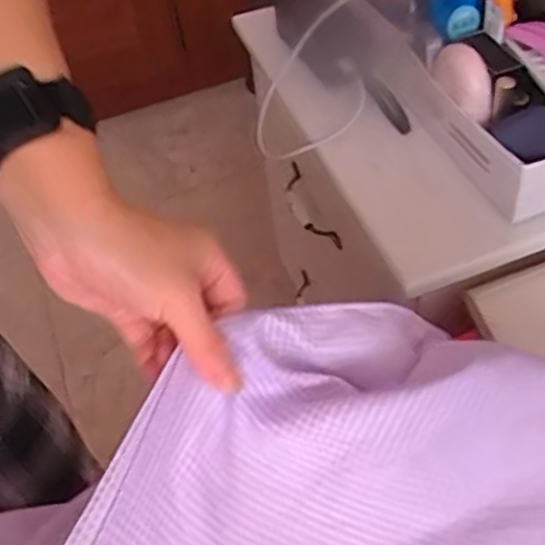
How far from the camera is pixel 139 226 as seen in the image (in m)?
0.351

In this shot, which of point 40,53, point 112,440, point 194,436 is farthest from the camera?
point 112,440

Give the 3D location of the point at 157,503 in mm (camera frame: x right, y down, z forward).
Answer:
(-55, 110, 364)

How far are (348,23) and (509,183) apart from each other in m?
0.307

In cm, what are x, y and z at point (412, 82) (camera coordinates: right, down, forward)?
(13.9, -18.9, 69.2)

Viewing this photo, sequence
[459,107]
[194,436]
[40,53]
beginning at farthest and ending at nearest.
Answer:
[459,107], [194,436], [40,53]

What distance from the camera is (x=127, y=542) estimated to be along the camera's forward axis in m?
0.350

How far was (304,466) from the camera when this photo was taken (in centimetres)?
40.3

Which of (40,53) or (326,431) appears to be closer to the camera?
(40,53)

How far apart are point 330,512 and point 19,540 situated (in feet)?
0.882

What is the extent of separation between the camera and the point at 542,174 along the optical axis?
54.1 cm

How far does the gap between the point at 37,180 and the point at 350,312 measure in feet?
0.610

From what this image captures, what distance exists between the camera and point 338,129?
2.310 feet

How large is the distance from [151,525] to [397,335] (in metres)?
0.170

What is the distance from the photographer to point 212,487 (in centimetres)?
39.0

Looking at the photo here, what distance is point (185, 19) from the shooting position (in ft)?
4.538

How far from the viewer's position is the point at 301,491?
402 mm

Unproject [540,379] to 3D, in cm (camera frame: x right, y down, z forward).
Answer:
(15.0, 5.9, 40.1)

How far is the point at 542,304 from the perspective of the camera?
2.011 ft

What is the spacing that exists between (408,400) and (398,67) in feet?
1.434

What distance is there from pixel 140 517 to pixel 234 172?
1186mm

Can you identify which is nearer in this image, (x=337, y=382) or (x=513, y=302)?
(x=337, y=382)

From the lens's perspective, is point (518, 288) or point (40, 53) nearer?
point (40, 53)
